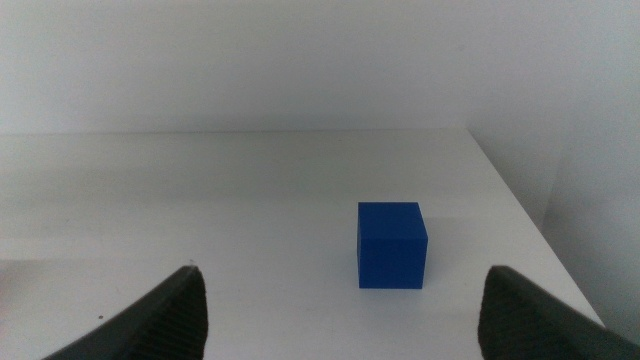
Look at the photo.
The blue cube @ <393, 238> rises 64 millimetres from the table.
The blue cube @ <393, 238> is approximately 50 millimetres in width.
